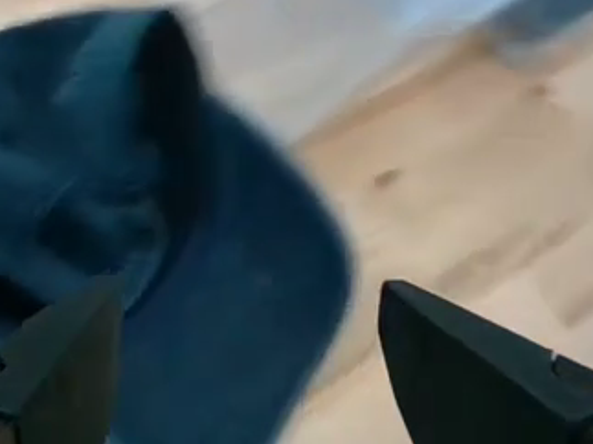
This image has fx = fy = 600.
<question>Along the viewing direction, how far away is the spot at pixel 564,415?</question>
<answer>That's 6.7 centimeters.</answer>
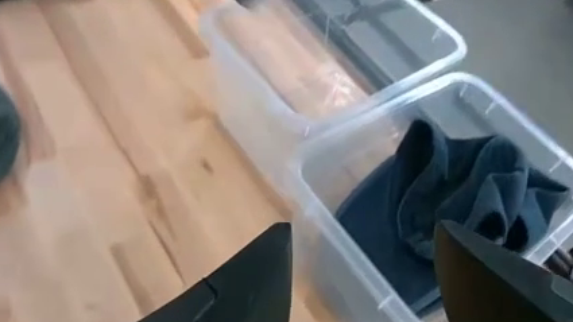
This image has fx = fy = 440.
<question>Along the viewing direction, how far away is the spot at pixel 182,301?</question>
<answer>That's 6.9 centimeters.</answer>
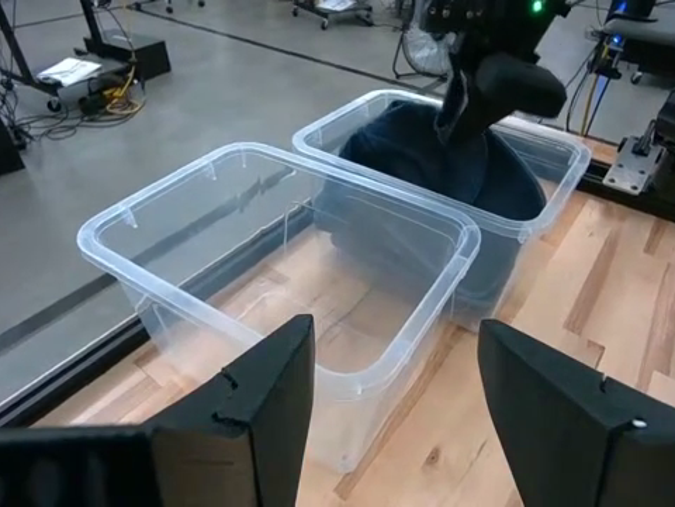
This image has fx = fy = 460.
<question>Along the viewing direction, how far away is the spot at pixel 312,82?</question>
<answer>That's 323.8 centimeters.</answer>
